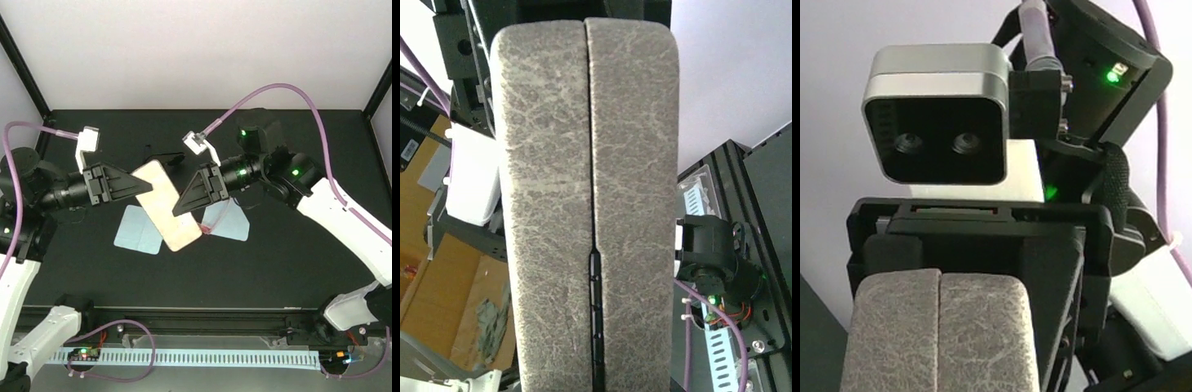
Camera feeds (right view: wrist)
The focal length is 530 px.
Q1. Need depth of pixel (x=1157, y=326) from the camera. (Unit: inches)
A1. approximately 17.8 in

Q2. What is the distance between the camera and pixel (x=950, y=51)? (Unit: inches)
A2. approximately 6.4 in

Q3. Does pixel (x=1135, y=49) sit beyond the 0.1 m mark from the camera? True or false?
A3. true

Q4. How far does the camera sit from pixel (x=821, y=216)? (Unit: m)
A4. approximately 0.856 m

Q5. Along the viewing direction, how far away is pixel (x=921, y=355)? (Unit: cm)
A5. approximately 8.6 cm

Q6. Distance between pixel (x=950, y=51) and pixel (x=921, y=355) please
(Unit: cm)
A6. approximately 10.3 cm

